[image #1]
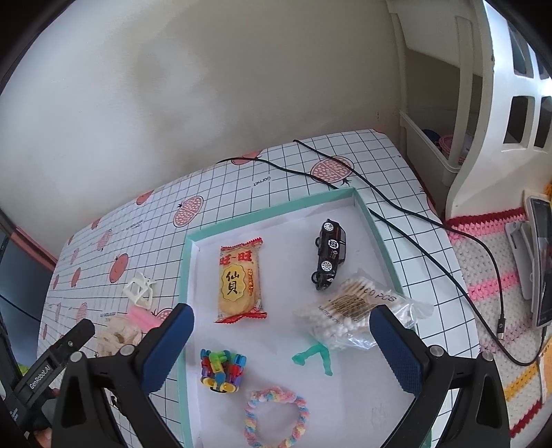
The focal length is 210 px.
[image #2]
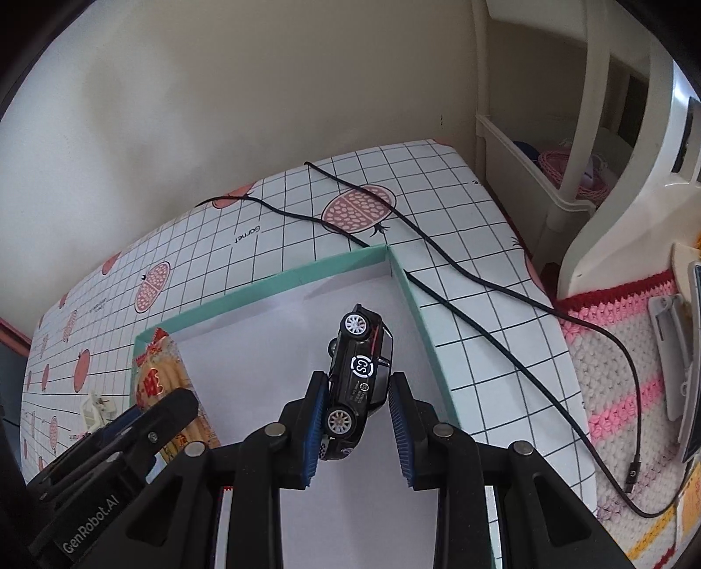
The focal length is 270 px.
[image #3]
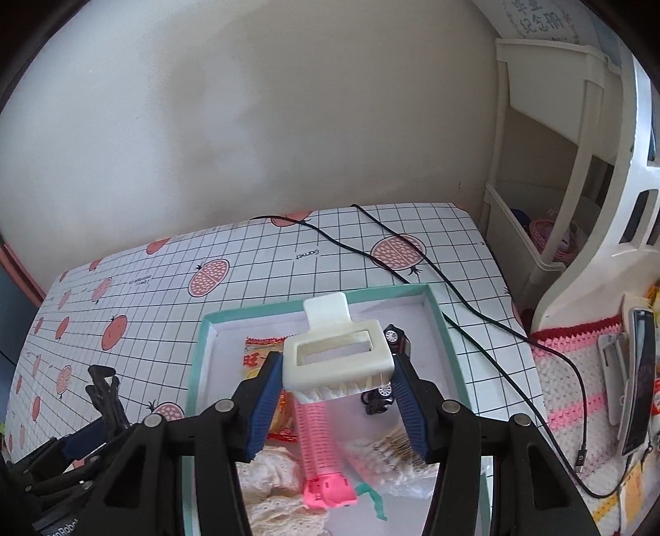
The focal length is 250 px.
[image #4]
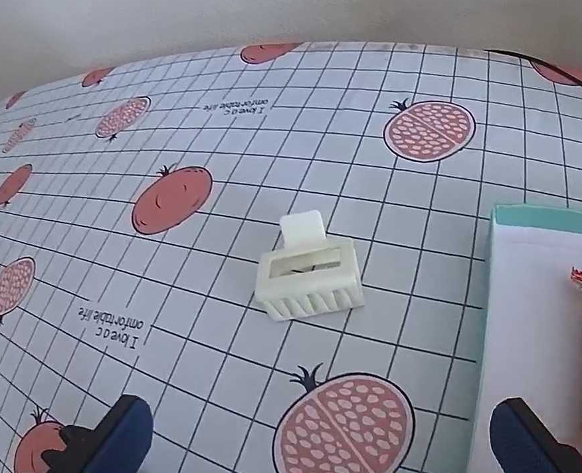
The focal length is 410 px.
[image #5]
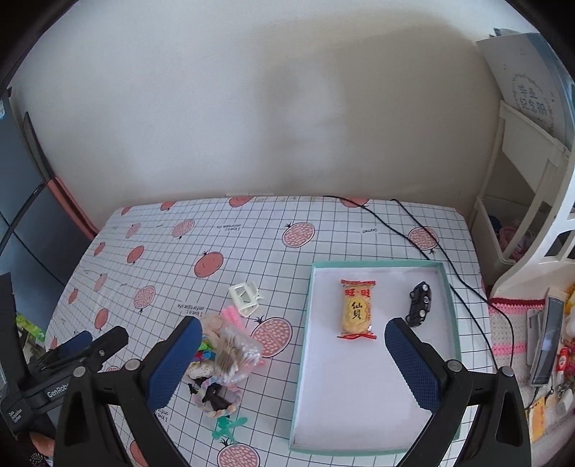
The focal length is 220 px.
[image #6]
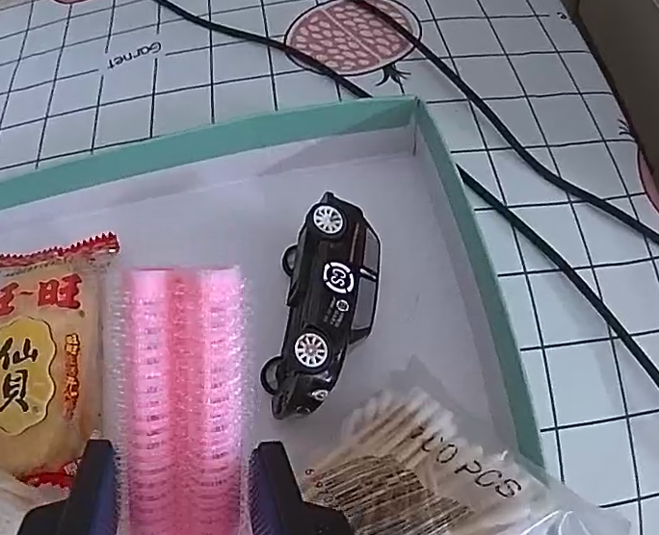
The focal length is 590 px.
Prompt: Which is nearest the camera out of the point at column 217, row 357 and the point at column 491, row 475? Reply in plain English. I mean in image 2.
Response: Between the point at column 217, row 357 and the point at column 491, row 475, the one that comes first in depth is the point at column 491, row 475.

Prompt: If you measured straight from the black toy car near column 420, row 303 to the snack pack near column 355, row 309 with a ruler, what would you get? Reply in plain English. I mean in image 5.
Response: As the crow flies, the black toy car near column 420, row 303 to the snack pack near column 355, row 309 is 0.100 metres.

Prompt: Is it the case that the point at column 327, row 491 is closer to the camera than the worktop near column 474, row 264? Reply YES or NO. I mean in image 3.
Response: YES

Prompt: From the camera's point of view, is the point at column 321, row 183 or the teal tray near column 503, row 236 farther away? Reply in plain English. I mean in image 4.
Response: Between the teal tray near column 503, row 236 and the point at column 321, row 183, the object deeper in the scene is the point at column 321, row 183.

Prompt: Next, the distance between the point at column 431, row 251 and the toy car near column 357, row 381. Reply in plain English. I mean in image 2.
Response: The distance separating the point at column 431, row 251 and the toy car near column 357, row 381 is roughly 0.127 metres.

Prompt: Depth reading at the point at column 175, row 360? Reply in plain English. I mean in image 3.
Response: The range from the camera to the point at column 175, row 360 is 0.247 metres.

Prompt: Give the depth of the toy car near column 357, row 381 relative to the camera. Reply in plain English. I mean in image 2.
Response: Measured from the camera, the toy car near column 357, row 381 is 0.109 metres away.

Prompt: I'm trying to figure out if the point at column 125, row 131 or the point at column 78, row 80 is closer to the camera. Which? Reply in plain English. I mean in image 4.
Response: In the comparison between the point at column 125, row 131 and the point at column 78, row 80, the closer to the camera is the point at column 125, row 131.

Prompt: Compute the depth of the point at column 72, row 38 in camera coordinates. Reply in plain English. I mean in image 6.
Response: The estimated depth of the point at column 72, row 38 from the camera is 0.304 metres.

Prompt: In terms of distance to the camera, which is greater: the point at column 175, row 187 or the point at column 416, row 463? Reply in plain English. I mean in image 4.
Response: Of the point at column 175, row 187 and the point at column 416, row 463, the more distant from the viewpoint is the point at column 175, row 187.

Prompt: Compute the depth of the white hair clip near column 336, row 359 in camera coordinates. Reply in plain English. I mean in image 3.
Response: From where the picture was taken, the white hair clip near column 336, row 359 is about 0.111 metres away.

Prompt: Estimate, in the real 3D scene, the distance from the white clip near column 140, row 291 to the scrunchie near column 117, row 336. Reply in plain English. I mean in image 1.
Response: The segment joining the white clip near column 140, row 291 and the scrunchie near column 117, row 336 has a length of 0.082 metres.

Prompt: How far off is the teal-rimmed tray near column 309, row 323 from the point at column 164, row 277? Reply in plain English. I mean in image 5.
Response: The 3D distance between the point at column 164, row 277 and the teal-rimmed tray near column 309, row 323 comes to 0.349 metres.

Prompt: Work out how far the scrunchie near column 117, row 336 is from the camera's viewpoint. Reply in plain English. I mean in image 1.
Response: The camera is separated from the scrunchie near column 117, row 336 by 0.223 metres.

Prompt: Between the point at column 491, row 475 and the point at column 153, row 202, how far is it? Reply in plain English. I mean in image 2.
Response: Measured point to point, the point at column 153, row 202 and the point at column 491, row 475 are 0.548 metres apart.

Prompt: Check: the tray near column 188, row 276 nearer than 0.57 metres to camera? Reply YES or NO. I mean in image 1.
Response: YES

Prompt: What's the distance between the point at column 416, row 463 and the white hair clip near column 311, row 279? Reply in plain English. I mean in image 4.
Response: In the real scene, the point at column 416, row 463 and the white hair clip near column 311, row 279 are separated by 0.101 metres, point to point.

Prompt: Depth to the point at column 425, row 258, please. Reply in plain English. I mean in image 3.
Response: The depth of the point at column 425, row 258 is 0.279 metres.

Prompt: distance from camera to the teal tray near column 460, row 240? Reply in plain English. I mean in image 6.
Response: The teal tray near column 460, row 240 lies at roughly 0.207 metres from the camera.

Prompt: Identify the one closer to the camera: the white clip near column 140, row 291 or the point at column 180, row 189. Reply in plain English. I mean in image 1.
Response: Weighing the white clip near column 140, row 291 against the point at column 180, row 189 for camera distance, the nearer is the white clip near column 140, row 291.

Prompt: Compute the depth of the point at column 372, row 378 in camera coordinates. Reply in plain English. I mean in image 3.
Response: Judging by eye, the point at column 372, row 378 is 0.108 metres from the camera.

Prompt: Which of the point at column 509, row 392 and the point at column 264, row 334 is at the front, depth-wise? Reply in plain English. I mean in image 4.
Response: The nearer to the camera, of the point at column 509, row 392 and the point at column 264, row 334, is the point at column 509, row 392.

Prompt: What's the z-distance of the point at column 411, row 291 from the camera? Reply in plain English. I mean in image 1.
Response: The distance from the camera to the point at column 411, row 291 is 0.185 metres.

